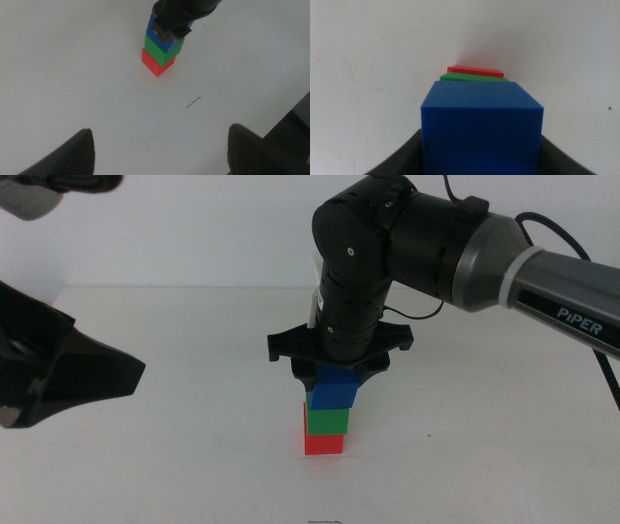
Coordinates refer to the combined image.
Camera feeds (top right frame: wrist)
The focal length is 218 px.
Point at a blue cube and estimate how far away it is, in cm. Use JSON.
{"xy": [480, 127], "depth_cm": 8.5}
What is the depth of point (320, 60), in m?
0.241
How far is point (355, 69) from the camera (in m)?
0.240
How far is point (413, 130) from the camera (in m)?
0.243
